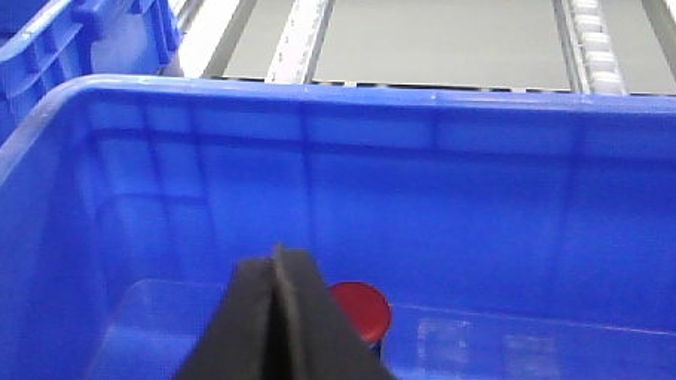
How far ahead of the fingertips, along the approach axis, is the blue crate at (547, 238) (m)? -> 0.262 m from the fingertips.
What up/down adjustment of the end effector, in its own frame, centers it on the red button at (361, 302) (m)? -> Move the gripper 0.155 m down.
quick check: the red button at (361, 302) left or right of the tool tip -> Should be right.
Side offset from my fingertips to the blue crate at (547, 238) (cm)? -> Just about 15.5 cm to the right.
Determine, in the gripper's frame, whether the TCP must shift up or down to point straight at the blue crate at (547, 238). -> Go down.
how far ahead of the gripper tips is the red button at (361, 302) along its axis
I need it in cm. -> 22.3 cm ahead.
